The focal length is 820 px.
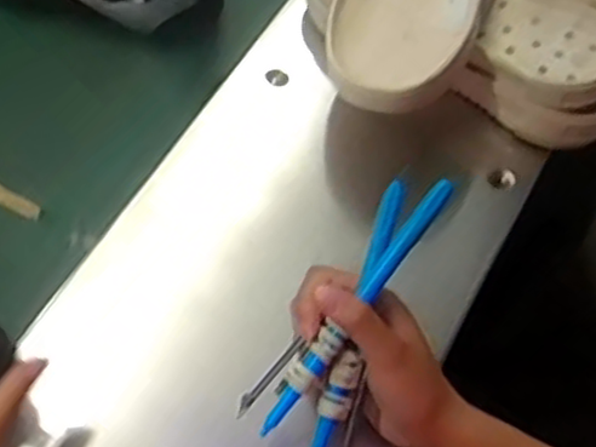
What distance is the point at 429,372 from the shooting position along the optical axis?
1.481ft

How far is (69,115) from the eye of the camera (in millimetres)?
607

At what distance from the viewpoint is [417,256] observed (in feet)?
2.013

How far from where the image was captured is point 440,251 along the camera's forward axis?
612 millimetres

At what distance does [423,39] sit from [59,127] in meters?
0.270

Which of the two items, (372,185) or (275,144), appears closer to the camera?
(275,144)

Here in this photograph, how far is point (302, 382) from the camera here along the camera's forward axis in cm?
43.7

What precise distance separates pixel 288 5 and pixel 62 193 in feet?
0.767

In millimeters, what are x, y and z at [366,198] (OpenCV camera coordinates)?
(58, -22, 710)

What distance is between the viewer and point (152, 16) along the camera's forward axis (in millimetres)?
641

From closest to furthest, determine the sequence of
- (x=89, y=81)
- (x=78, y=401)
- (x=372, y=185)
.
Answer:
(x=78, y=401) < (x=89, y=81) < (x=372, y=185)

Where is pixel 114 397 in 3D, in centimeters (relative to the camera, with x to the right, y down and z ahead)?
(-12.4, 11.8, 54.8)

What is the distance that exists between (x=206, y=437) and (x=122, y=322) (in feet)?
0.359

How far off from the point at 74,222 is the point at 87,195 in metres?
0.022

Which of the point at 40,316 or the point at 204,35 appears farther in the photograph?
the point at 204,35

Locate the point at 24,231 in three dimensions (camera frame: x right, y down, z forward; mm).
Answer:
(-195, 6, 577)

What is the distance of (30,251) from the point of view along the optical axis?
1.888 feet

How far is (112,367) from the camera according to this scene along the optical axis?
0.557m

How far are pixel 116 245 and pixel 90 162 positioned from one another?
68 mm

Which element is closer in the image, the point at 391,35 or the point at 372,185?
the point at 391,35

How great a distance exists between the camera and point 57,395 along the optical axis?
0.556 m

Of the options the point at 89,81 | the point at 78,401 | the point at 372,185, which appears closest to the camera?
the point at 78,401

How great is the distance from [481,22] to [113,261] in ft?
1.006
